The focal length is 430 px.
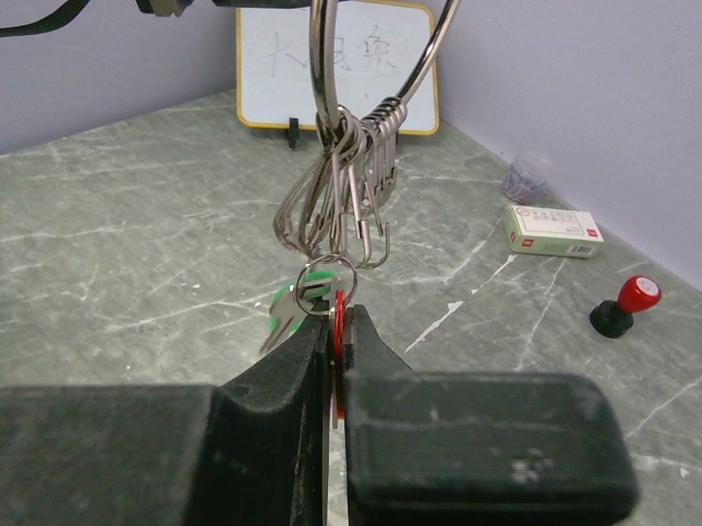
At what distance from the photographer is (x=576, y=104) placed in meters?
0.593

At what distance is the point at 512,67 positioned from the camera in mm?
632

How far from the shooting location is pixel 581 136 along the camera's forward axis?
23.86 inches

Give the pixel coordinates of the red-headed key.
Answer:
[340, 334]

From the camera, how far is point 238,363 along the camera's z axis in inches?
15.87

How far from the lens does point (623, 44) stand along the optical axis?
520mm

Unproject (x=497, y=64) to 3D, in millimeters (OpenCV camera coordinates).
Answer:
(209, -296, 647)

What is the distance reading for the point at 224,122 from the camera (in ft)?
2.089

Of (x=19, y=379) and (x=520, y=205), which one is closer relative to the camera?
(x=19, y=379)

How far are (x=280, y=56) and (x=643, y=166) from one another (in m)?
0.521

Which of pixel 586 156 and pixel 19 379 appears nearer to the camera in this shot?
pixel 19 379

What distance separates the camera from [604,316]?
0.485 meters

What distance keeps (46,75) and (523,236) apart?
0.621 meters

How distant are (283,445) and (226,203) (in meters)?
0.515

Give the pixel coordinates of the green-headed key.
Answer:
[289,307]

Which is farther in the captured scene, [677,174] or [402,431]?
[677,174]

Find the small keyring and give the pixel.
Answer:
[321,282]

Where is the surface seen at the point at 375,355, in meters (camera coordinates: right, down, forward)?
(0.004, 0.021, 0.095)

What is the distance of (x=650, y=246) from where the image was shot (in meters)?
0.601

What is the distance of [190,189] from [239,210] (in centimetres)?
7.2
